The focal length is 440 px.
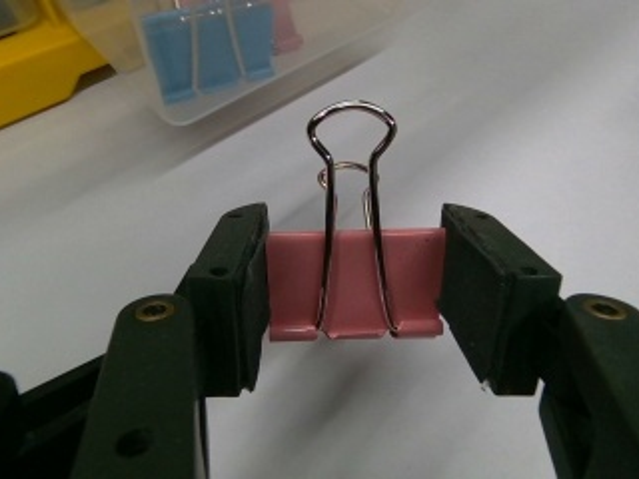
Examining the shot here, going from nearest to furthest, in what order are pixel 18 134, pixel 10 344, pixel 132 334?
pixel 132 334
pixel 10 344
pixel 18 134

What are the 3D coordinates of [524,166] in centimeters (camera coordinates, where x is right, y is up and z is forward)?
(8.5, 3.0, 17.7)

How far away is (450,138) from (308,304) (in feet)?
0.40

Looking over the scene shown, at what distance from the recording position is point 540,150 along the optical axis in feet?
0.60

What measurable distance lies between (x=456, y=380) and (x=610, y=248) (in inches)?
3.24

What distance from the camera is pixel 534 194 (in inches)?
6.66

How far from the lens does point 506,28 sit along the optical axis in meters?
0.23

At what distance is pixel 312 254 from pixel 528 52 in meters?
0.20

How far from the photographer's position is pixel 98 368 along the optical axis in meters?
0.07

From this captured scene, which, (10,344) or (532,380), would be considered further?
(10,344)

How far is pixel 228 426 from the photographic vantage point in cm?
11.8

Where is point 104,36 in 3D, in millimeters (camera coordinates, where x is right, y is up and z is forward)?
(-77, 72, 155)

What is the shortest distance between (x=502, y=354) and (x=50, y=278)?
0.13m

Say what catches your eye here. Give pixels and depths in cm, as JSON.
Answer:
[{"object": "pink binder clip", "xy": [356, 286], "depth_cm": 9.4}]

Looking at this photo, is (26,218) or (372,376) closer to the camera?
(372,376)

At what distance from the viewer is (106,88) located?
7.42 inches

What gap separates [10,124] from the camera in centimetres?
17.4

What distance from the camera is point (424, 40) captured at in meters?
0.22
